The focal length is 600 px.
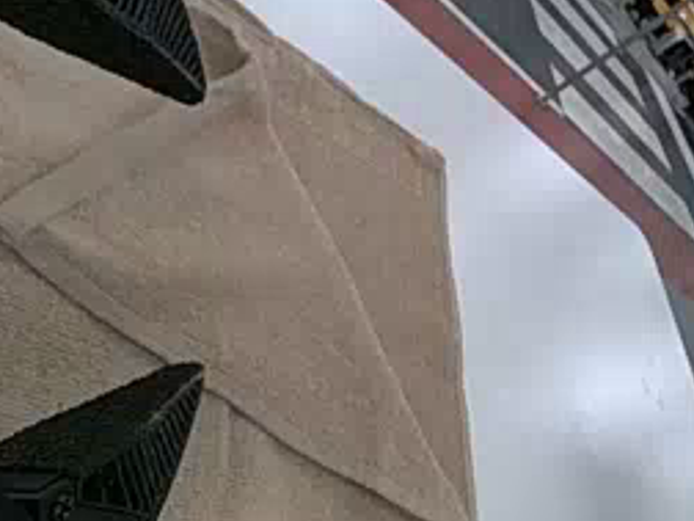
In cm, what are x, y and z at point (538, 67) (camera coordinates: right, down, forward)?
(129.4, -130.7, 384.1)

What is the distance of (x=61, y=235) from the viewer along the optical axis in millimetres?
259

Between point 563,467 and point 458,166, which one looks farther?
point 458,166

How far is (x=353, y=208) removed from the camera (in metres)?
0.41

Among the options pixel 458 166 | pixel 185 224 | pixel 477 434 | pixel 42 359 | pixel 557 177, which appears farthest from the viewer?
pixel 557 177

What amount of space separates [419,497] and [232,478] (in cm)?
10.7

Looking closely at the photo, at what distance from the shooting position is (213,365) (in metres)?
0.28

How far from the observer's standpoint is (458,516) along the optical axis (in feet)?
1.09

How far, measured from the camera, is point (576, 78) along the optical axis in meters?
3.65

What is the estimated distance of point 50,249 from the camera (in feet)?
0.83

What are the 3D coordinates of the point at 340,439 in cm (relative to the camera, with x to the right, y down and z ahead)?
(-0.2, 8.9, 30.6)

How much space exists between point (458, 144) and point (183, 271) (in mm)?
354

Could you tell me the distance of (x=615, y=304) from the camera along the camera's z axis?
26.43 inches

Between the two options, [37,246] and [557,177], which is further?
[557,177]

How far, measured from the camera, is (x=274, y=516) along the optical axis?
270 mm

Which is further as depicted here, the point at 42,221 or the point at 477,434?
the point at 477,434

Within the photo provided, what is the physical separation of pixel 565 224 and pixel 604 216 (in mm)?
145

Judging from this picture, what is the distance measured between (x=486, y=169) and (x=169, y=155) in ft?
1.18

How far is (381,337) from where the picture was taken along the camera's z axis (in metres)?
0.37

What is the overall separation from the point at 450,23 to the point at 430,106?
9.149 ft

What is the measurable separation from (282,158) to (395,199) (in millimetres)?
110

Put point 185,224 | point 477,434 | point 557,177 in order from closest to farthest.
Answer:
point 185,224 → point 477,434 → point 557,177

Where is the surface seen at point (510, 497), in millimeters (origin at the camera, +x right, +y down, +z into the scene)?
(111, 160, 398)
